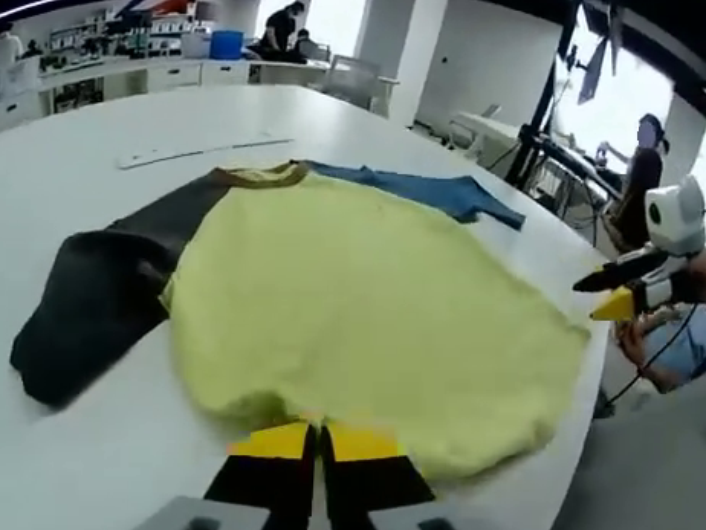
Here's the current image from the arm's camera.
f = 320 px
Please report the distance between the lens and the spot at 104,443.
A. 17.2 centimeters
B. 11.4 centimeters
B.
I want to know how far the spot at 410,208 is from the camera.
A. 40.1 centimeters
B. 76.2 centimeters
A.
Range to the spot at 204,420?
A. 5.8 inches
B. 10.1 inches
A.
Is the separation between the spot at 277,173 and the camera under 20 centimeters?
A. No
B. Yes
A.
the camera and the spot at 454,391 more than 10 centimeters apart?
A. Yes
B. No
A.
